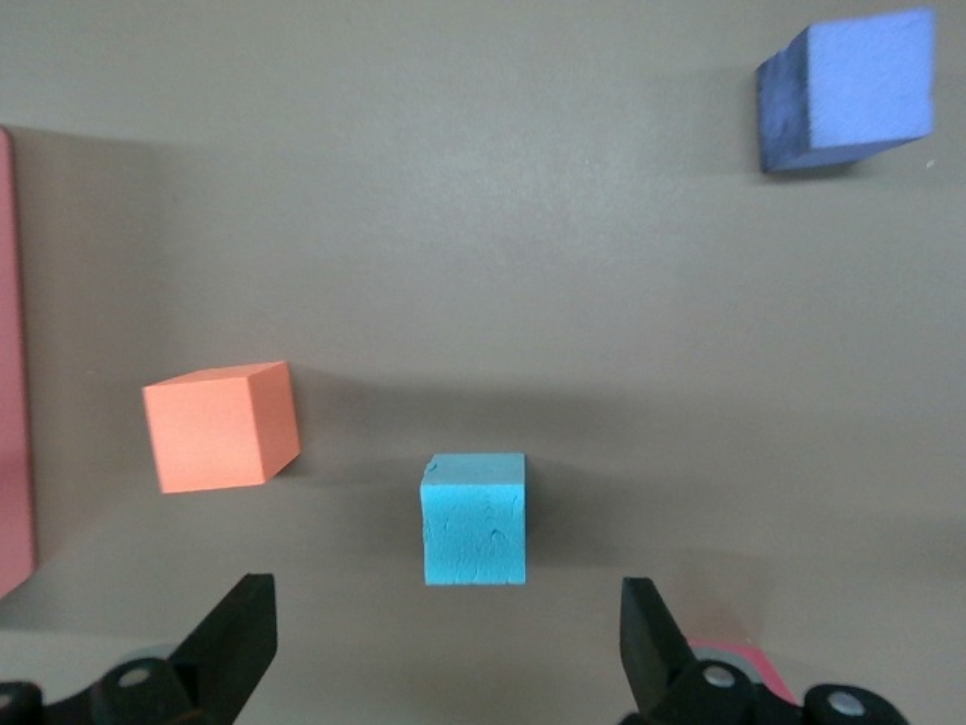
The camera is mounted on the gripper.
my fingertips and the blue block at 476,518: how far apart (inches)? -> It's 6.4 in.
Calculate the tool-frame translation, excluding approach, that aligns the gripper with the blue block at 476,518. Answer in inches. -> Move the gripper 0.1 in right and 1.4 in down.
